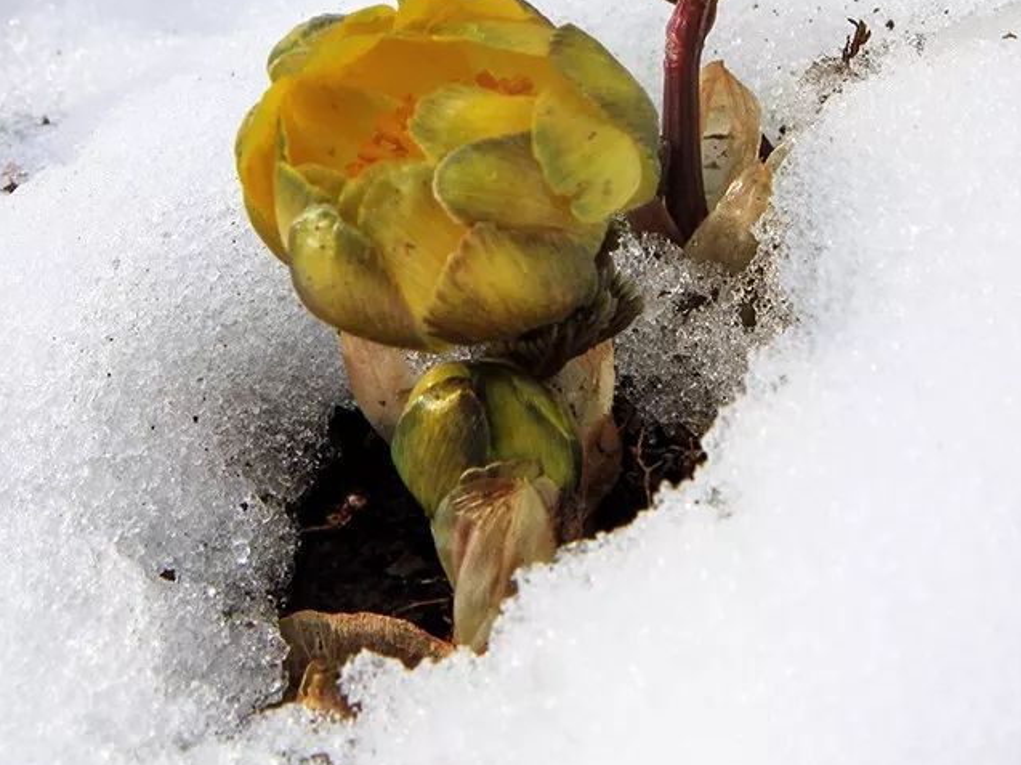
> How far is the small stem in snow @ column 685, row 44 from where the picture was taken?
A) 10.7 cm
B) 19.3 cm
B) 19.3 cm
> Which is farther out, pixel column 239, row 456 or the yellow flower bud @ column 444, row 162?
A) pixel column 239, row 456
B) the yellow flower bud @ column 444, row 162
A) pixel column 239, row 456
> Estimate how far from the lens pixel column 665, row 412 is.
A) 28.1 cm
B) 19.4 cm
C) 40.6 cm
B) 19.4 cm
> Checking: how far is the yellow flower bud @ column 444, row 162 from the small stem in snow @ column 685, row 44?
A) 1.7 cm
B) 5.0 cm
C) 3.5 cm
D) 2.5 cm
C) 3.5 cm
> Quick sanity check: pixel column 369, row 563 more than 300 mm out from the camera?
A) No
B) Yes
A) No
